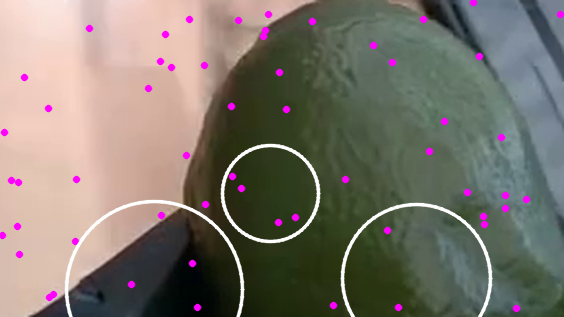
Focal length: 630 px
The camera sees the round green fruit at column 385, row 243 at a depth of 7.2 cm.
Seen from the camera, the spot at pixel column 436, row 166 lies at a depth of 7.7 cm.
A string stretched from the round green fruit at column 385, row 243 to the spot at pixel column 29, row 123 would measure 28.0 cm.
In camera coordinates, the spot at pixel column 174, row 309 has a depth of 7.6 cm.
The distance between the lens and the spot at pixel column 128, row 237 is 30.3 cm.
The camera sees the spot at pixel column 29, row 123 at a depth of 31.5 cm.
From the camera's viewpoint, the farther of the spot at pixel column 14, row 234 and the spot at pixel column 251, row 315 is the spot at pixel column 14, row 234.
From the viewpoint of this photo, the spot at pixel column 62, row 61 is 33.9 cm away.
